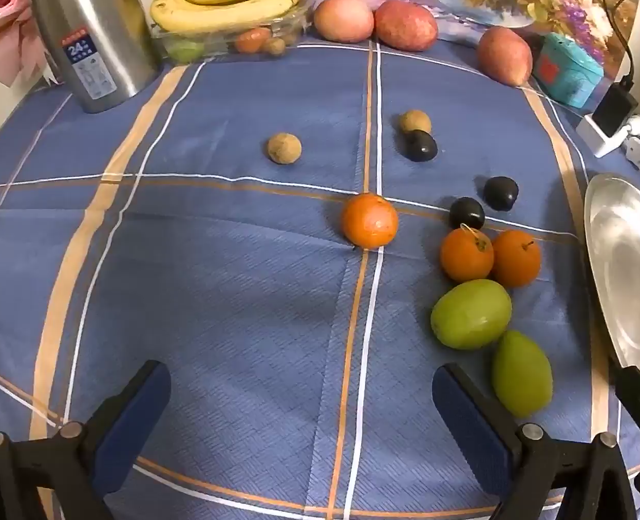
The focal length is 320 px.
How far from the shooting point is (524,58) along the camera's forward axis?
0.259 meters

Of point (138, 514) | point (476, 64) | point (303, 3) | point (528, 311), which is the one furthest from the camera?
point (476, 64)

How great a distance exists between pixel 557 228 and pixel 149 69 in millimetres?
461

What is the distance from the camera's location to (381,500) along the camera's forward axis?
0.457 ft

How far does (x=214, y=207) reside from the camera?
0.218 m

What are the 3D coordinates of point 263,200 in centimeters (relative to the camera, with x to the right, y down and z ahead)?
(-4.0, -4.3, 22.1)

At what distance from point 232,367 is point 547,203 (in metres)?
0.284

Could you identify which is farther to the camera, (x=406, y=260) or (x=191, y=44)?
(x=191, y=44)

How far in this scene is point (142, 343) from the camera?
176 millimetres

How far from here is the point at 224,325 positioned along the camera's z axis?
0.183 meters

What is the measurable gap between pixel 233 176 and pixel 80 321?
0.163 m

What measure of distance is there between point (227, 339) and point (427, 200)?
0.559ft

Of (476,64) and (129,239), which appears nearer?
(129,239)

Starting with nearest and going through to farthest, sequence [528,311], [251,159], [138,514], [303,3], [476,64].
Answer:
[138,514]
[528,311]
[251,159]
[303,3]
[476,64]

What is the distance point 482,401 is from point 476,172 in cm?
21.5

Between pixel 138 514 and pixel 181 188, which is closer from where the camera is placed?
pixel 138 514

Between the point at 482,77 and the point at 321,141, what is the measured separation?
241mm

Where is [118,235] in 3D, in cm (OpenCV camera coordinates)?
(-15.7, -2.1, 20.9)

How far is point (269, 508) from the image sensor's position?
136mm

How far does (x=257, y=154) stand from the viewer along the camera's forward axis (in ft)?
0.786

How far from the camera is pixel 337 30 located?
0.990ft

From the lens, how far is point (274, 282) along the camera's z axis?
19.6 centimetres

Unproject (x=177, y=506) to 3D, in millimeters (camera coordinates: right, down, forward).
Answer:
(-83, 148, 132)
